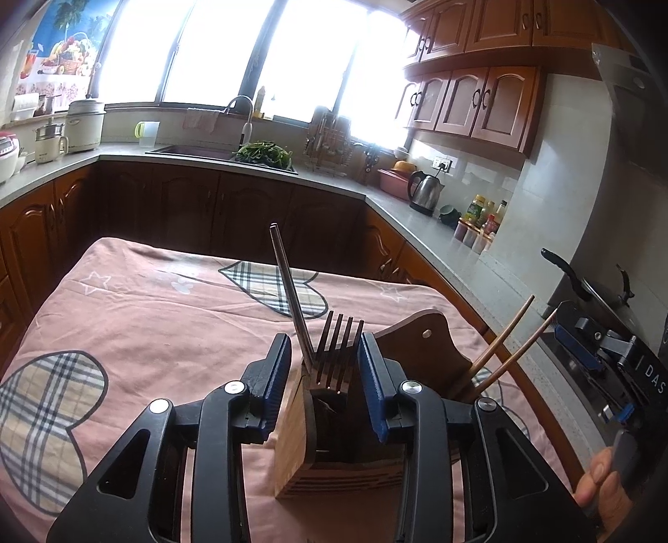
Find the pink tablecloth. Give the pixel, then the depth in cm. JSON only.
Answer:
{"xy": [167, 317], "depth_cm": 30.4}

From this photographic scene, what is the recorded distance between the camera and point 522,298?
26.03 inches

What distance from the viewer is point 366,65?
1.485 meters

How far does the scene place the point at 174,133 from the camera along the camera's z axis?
1312 mm

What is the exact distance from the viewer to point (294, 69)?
4.689 ft

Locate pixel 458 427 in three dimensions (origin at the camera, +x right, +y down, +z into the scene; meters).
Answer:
(0.042, 0.047, 0.061)

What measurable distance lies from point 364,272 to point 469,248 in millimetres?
490

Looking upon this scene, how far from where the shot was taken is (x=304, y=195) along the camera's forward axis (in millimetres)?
1201

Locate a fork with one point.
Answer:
(337,354)

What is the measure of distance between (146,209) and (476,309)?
1.416 m

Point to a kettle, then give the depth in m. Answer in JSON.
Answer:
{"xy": [425, 189], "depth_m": 1.320}

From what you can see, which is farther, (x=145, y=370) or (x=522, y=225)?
(x=522, y=225)

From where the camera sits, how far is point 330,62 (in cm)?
144.0

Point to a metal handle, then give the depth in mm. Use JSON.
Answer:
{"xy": [288, 293], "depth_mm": 136}

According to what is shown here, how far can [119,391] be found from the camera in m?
0.188

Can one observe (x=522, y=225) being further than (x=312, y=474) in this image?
Yes

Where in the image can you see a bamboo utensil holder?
[334, 442]

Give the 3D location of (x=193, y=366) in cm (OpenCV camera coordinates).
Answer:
(-14.8, 10.6, 25.8)

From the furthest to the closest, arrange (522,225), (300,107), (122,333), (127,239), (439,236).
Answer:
(300,107) > (127,239) > (439,236) > (522,225) > (122,333)

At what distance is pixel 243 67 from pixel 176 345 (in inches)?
76.31

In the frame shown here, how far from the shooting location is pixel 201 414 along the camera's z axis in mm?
63

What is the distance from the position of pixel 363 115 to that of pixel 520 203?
143.1cm
